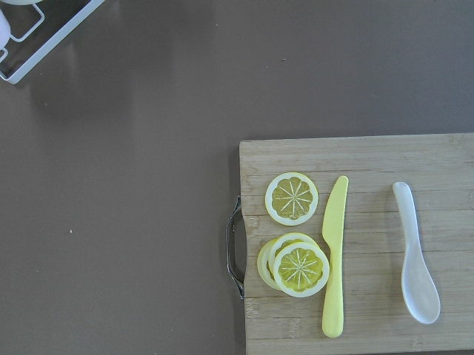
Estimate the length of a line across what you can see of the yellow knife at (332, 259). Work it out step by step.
True size ≈ 16.7 cm
Opposite edges: (330, 337), (336, 181)
Size in pixels = √((336 − 330)² + (337 − 181)²) = 156 px
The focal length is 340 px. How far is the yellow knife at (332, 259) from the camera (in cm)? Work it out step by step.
Depth = focal length × true size / size in pixels = 340 × 16.7 / 156 = 36.4 cm
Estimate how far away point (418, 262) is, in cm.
37.7
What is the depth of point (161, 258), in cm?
39.4
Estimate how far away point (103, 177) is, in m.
0.400
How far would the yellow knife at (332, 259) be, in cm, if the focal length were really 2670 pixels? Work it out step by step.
Depth = focal length × true size / size in pixels = 2670 × 16.7 / 156 = 285.8 cm
